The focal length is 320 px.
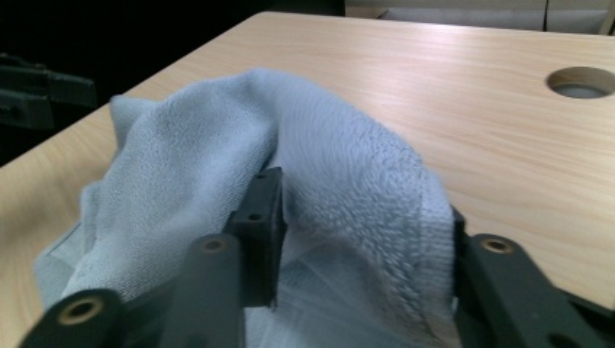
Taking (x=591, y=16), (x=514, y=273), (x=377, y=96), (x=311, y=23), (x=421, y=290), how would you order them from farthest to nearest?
1. (x=591, y=16)
2. (x=311, y=23)
3. (x=377, y=96)
4. (x=421, y=290)
5. (x=514, y=273)

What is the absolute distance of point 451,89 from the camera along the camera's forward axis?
1.008 feet

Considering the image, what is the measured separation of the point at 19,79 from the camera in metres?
0.27

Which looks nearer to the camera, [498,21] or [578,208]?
[578,208]

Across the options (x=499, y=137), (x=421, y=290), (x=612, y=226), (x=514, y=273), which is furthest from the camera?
(x=499, y=137)

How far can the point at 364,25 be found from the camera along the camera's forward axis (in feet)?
1.51

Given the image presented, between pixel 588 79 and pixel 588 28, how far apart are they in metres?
1.24

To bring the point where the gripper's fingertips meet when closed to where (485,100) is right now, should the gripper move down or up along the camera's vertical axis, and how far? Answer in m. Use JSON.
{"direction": "up", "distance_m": 0.073}

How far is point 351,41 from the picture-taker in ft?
1.44

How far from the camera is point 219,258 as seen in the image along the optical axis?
0.217ft

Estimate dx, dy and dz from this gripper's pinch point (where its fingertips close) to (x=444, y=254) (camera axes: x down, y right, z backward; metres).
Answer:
(0.013, 0.025, 0.035)

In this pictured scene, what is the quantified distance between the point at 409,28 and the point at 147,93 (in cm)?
40.2

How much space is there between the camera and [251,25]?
0.59m

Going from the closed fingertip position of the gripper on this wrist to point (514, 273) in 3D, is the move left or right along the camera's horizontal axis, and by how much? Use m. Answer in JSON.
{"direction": "right", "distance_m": 0.032}

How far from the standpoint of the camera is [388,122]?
0.30m

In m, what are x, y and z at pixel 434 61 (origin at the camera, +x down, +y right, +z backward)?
(-0.124, 0.141, -0.349)

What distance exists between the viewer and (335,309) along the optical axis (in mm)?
187

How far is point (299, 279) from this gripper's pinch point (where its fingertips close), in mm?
112

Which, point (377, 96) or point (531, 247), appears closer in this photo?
point (531, 247)

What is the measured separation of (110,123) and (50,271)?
0.806 feet

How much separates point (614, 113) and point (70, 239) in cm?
47.3

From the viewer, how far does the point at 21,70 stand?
0.877ft

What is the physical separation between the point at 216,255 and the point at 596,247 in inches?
8.45

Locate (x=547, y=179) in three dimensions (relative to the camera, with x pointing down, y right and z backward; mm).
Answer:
(4, 165, -214)

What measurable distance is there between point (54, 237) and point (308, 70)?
1.096 ft

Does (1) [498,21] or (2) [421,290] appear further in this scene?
(1) [498,21]

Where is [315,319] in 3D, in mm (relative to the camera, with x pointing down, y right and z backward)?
(87, 5, -188)
